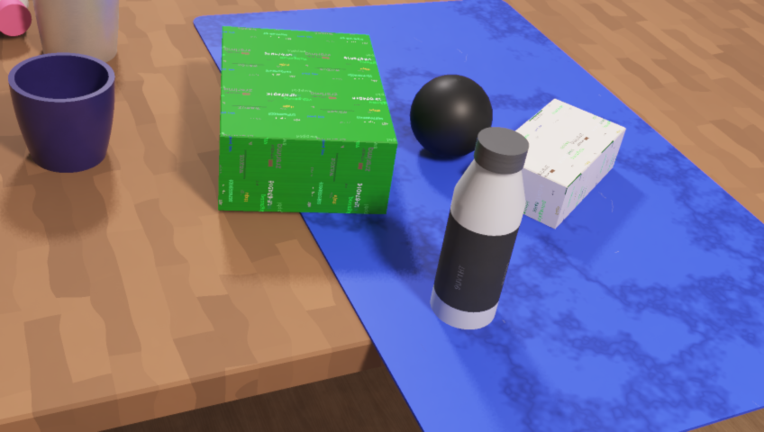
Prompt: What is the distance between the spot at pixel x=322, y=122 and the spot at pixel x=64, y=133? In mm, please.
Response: 181

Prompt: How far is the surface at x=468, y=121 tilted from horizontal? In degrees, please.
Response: 65

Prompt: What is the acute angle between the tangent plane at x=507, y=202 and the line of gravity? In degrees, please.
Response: 19

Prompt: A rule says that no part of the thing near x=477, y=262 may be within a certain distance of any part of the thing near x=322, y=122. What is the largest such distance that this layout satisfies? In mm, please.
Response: 83

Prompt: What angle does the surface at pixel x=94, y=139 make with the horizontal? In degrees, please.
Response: 81

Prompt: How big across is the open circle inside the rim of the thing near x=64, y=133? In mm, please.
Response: 64

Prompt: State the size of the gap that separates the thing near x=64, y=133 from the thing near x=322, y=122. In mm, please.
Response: 75

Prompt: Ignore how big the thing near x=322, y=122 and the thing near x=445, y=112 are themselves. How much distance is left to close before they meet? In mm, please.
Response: 28

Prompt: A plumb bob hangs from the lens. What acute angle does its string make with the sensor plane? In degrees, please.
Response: 37

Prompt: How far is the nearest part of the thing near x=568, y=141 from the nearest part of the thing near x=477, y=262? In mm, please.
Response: 100

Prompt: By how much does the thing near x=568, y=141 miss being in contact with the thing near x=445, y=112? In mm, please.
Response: 19

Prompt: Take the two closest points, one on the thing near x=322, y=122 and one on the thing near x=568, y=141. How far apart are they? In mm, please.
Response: 78

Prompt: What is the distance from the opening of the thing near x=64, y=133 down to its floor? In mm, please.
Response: 60

